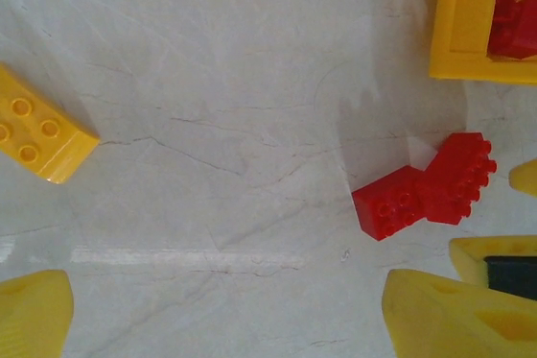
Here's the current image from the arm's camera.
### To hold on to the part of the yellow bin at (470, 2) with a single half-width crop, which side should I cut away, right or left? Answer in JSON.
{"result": "left"}

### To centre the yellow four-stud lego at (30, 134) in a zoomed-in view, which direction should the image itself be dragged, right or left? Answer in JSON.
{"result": "right"}

